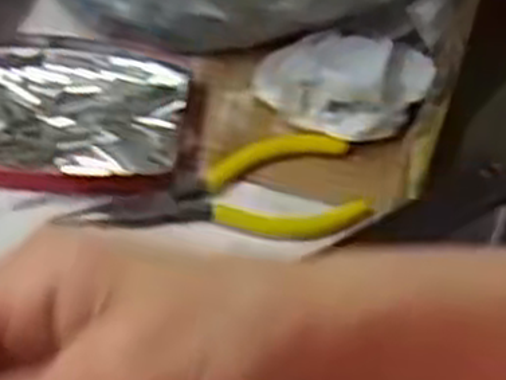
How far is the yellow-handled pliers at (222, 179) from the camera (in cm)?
45.2
